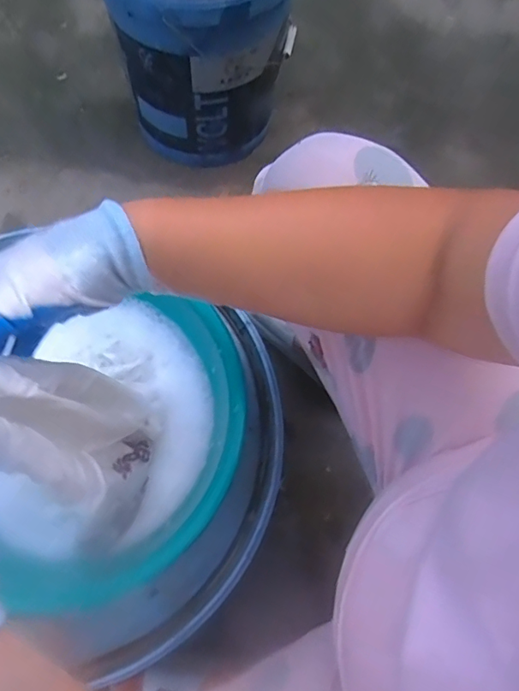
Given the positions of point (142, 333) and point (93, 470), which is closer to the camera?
point (93, 470)

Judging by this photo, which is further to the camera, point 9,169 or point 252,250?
point 9,169

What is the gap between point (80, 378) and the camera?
420mm

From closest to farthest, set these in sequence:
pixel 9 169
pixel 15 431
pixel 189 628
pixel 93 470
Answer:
1. pixel 15 431
2. pixel 93 470
3. pixel 189 628
4. pixel 9 169

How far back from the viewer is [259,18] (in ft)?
2.226

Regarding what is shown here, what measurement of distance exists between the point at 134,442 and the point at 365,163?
330 millimetres

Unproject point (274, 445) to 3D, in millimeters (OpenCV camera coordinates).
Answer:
(17, 126, 631)

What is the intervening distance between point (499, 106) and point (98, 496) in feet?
3.805

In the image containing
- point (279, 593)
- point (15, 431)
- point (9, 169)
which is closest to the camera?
point (15, 431)

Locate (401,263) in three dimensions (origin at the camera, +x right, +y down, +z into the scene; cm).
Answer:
(8.6, -5.1, 31.2)

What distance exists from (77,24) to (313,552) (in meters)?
1.169

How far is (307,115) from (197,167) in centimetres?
25.1

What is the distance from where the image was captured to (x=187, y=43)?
0.675 metres

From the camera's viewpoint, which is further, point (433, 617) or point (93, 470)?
point (93, 470)

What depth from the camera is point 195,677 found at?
0.663 metres

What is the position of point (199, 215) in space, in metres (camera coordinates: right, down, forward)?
(-0.038, -0.081, 0.307)

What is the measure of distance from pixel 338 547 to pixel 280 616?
0.126 m

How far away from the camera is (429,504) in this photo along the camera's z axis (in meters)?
0.386

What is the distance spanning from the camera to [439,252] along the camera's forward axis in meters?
0.309

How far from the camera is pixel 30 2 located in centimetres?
111.2

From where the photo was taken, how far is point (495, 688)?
0.247 meters

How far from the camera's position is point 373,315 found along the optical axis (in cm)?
33.5
